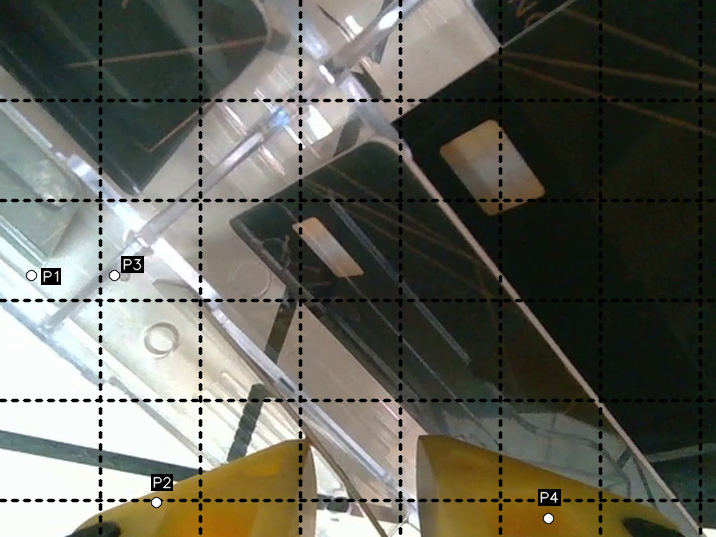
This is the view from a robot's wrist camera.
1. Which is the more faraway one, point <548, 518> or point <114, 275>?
Point <114, 275>
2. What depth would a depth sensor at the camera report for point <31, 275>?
About 11.0 cm
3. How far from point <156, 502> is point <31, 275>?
About 6.5 cm
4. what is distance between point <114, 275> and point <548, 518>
About 9.5 cm
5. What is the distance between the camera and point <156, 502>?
About 6.9 cm
